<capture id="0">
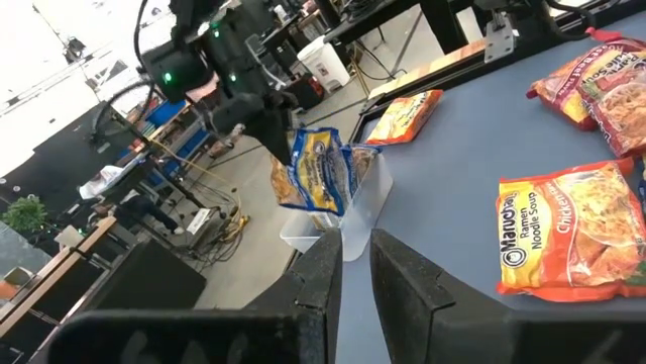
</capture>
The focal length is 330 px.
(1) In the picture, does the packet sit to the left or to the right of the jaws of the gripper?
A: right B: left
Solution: A
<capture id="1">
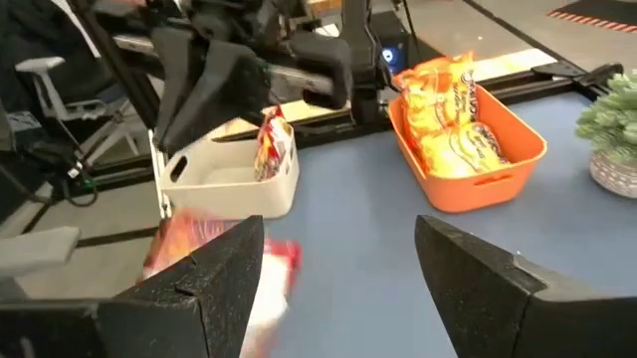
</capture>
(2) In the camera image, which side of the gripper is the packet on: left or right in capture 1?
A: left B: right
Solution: B
